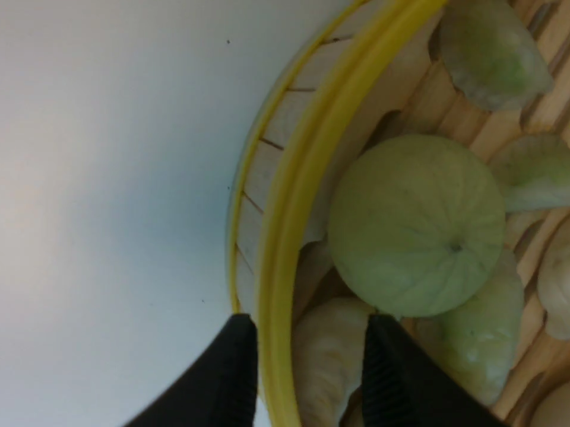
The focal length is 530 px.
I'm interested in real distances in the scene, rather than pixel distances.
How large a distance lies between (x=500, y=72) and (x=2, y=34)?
0.475 feet

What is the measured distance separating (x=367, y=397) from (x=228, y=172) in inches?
3.66

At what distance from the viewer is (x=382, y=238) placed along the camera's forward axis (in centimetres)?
13.8

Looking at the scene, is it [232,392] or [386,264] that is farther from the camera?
[386,264]

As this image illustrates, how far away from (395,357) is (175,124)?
0.11 m

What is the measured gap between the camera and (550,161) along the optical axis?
0.17 meters

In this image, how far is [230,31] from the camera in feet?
0.56

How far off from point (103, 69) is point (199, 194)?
4.7 centimetres

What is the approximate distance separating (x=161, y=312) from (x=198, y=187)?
0.147 ft

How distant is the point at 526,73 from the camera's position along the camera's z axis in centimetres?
15.9

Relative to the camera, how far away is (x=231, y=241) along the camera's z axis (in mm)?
180

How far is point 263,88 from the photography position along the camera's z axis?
6.92 inches

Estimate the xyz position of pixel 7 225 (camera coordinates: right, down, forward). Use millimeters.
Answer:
(-84, 4, 167)

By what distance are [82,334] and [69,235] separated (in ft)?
0.11

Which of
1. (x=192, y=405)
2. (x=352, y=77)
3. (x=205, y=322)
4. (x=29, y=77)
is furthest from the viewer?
(x=205, y=322)

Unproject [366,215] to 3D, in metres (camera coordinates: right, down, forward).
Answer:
(0.021, 0.001, 0.141)

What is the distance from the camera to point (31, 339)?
0.575 feet

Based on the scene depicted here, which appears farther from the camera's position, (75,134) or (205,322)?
(205,322)

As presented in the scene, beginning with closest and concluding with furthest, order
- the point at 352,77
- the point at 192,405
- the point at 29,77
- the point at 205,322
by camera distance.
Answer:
the point at 192,405 < the point at 352,77 < the point at 29,77 < the point at 205,322

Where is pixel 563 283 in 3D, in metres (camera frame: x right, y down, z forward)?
(0.096, 0.024, 0.183)

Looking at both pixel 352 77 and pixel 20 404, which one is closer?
pixel 352 77

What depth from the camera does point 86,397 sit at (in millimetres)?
183

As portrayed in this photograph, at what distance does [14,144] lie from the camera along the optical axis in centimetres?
16.2
